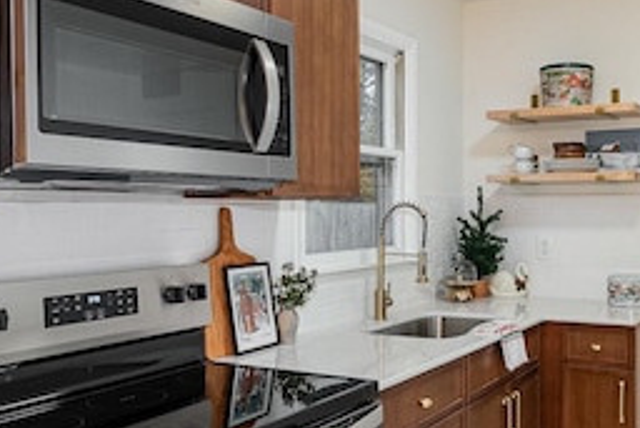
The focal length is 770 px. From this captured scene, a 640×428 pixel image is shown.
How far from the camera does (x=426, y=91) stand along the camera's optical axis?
3623 mm

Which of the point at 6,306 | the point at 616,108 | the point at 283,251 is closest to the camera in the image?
the point at 6,306

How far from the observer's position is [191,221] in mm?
2358

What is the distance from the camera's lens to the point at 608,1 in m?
3.57

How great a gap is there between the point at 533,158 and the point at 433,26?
809 millimetres

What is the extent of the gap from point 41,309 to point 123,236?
35cm

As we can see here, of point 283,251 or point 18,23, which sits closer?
point 18,23

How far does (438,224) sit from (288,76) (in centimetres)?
184

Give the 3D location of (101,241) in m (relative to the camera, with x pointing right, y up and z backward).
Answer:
(-0.56, -0.07, -2.09)

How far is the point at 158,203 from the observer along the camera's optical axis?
7.40ft

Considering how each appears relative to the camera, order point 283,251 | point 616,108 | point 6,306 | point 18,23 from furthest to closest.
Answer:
1. point 616,108
2. point 283,251
3. point 6,306
4. point 18,23

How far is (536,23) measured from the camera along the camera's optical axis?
149 inches

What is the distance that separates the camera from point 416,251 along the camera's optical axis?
3547mm

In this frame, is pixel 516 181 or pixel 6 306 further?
pixel 516 181

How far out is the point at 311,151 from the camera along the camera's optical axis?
90.9 inches

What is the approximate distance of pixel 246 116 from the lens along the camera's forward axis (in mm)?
1957

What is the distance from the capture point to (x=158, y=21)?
172cm

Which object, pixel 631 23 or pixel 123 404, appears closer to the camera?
pixel 123 404

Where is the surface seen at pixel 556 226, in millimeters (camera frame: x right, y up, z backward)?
(1188, -63, -3706)

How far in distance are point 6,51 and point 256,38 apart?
644 millimetres

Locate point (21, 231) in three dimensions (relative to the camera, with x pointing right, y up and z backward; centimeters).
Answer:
(-69, -4, -191)

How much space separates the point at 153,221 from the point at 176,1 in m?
0.72

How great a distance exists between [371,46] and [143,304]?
67.8 inches
